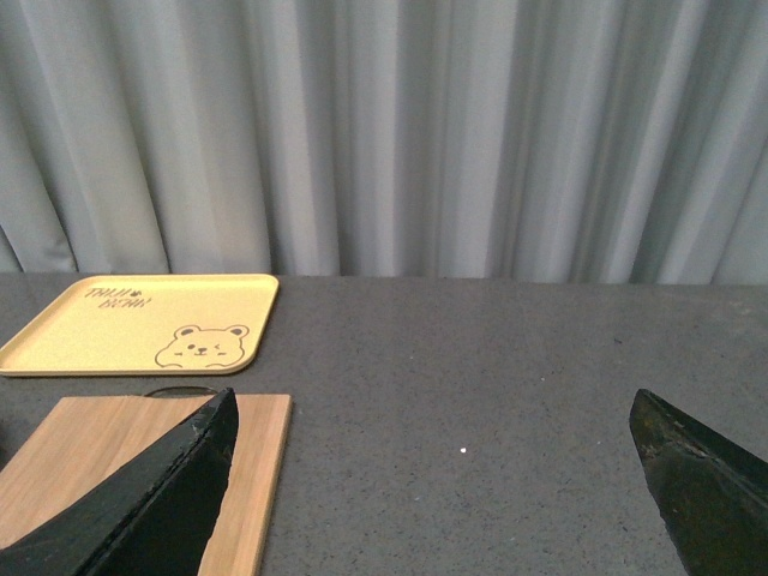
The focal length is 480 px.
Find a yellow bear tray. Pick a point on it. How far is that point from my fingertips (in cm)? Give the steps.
Where the fingertips would meet: at (422, 401), depth ≈ 10.0 cm
Yellow bear tray: at (111, 324), depth ≈ 62.8 cm
Ahead = object depth - fingertip depth = 62.8 - 10.0 = 52.8 cm
Right of the fingertips ≈ -37.0 cm
Down from the fingertips ≈ 1.8 cm
Total distance = √(ahead² + right² + down²) = √(52.8² + (-37.0)² + 1.8²) = 64.5 cm
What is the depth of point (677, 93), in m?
0.599
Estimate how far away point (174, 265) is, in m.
0.748
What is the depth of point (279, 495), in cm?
39.8
